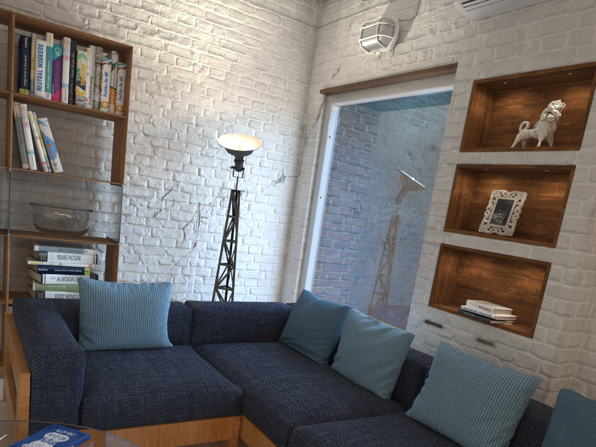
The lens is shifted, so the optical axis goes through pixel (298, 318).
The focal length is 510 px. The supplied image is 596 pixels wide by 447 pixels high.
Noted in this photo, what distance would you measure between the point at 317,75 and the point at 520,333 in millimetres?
2904

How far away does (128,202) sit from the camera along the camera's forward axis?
3822 mm

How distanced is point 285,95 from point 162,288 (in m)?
2.24

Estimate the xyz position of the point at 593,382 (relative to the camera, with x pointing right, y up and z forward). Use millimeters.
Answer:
(1383, -300, 2376)

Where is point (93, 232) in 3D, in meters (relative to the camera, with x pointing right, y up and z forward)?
(-1.51, 0.63, 3.75)

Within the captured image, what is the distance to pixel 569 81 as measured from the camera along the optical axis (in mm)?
2471

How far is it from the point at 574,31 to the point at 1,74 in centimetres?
327

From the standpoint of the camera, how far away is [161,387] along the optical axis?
2.46m

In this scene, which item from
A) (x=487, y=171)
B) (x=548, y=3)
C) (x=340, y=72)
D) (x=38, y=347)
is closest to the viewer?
(x=38, y=347)

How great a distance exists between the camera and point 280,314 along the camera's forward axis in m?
3.58

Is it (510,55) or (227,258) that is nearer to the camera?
(510,55)

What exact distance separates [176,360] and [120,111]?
1.74 meters

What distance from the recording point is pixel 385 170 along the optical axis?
3705 mm

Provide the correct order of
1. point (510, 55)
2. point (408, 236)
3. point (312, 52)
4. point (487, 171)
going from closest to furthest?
1. point (510, 55)
2. point (487, 171)
3. point (408, 236)
4. point (312, 52)

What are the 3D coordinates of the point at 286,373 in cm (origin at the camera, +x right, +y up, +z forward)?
(-6, -32, 288)

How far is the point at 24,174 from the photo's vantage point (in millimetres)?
3419

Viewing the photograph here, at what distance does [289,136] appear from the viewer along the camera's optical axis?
14.4ft

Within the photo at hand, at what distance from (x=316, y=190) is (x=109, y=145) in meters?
1.67

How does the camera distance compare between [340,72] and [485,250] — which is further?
[340,72]

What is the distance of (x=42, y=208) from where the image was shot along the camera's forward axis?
10.6 ft

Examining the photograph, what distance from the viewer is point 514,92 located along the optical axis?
8.93ft

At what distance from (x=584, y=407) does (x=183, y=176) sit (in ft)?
10.6

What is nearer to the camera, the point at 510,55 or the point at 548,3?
the point at 548,3
